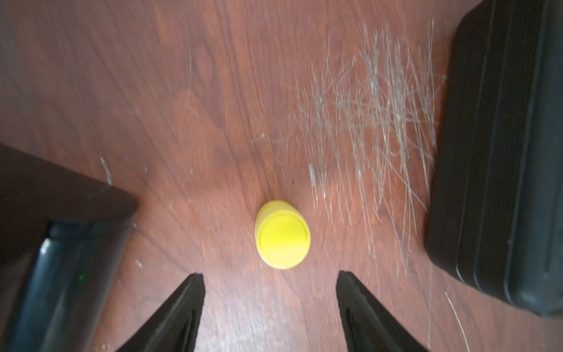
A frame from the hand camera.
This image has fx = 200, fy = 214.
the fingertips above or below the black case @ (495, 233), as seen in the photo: below
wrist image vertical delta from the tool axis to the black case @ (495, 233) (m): 0.010 up
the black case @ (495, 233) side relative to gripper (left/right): right
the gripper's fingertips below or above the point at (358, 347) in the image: above
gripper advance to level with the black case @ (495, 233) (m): 0.024
